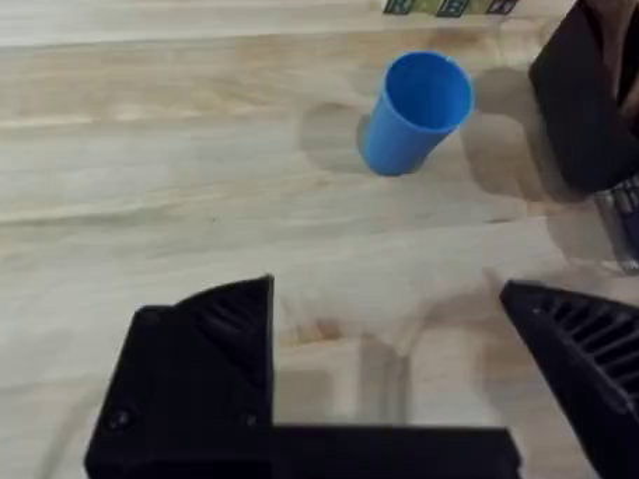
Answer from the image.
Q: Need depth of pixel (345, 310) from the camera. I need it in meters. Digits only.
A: 0.458
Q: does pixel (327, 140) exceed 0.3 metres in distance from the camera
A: Yes
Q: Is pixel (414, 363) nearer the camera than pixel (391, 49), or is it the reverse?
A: pixel (414, 363)
